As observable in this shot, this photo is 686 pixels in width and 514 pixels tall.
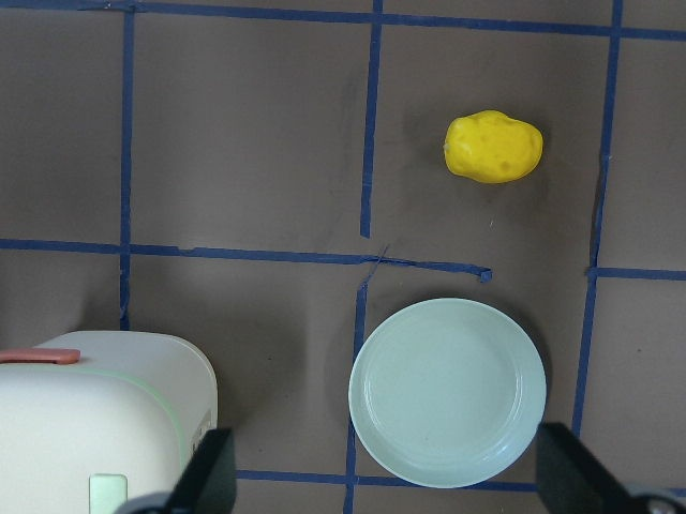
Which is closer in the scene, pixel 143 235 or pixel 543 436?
pixel 543 436

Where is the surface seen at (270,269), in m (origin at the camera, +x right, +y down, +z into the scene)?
(-0.076, 0.013, 0.510)

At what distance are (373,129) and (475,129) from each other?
10.2 centimetres

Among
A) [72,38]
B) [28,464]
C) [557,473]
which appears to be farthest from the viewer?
[72,38]

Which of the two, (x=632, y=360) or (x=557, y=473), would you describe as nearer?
(x=557, y=473)

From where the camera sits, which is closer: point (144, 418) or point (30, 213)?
point (144, 418)

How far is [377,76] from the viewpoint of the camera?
49.0 centimetres

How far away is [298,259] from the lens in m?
0.508

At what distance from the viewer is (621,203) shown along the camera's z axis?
502 mm

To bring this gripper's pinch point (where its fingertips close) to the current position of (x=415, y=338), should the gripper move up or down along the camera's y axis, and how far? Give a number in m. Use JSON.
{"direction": "down", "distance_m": 0.025}

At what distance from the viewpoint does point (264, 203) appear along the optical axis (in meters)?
0.503

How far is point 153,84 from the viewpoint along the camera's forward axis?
0.492 meters

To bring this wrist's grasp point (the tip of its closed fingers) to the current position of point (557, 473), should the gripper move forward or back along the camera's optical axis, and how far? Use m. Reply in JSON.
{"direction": "back", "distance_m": 0.029}

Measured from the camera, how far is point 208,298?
1.684 ft

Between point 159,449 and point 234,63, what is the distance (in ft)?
1.164

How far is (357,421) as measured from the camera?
50.1 centimetres

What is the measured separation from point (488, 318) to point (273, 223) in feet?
0.770

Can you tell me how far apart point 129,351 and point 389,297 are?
249 millimetres

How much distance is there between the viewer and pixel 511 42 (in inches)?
19.14

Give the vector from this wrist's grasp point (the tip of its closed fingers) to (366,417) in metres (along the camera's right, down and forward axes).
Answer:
(0.009, 0.105, 0.346)

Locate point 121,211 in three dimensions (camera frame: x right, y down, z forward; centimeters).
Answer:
(-22.7, -4.6, 50.7)

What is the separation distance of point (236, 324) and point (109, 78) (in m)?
0.276

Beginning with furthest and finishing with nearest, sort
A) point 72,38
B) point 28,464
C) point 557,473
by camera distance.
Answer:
point 72,38 → point 28,464 → point 557,473

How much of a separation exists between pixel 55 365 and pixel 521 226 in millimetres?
430

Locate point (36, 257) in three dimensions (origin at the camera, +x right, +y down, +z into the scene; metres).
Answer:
(-0.318, 0.000, 0.512)

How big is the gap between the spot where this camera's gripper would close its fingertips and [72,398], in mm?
269

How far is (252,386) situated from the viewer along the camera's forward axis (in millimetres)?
522
